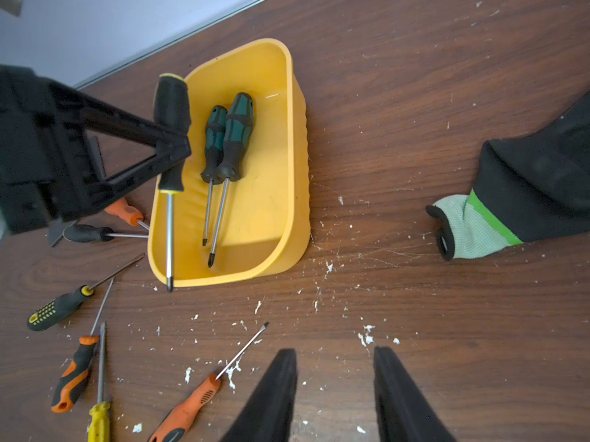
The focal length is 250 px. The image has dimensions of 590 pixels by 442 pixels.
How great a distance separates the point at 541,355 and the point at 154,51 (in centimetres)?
73.7

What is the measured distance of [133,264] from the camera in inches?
15.40

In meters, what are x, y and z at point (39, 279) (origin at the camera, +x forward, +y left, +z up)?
(0.489, 0.440, -0.096)

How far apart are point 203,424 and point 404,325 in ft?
0.749

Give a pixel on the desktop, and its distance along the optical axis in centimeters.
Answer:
(418, 114), 25.3 centimeters

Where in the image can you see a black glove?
(572, 173)

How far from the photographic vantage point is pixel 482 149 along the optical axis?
0.206m

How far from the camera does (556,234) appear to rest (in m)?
0.163

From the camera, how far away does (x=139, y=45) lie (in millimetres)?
543

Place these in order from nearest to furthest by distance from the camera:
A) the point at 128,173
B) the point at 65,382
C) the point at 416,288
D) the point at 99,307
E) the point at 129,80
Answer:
the point at 128,173 < the point at 416,288 < the point at 65,382 < the point at 99,307 < the point at 129,80

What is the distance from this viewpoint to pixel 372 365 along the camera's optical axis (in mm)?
210

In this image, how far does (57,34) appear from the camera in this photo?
53.8cm

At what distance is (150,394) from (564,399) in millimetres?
395

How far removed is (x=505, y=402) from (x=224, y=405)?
0.252 m

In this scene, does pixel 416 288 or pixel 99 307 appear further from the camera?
pixel 99 307

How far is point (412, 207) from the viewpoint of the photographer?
0.230 m

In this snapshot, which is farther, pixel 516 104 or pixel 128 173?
pixel 516 104

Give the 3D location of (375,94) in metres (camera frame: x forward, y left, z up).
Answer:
(0.283, -0.096, 0.138)

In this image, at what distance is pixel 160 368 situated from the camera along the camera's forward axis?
31.5 centimetres
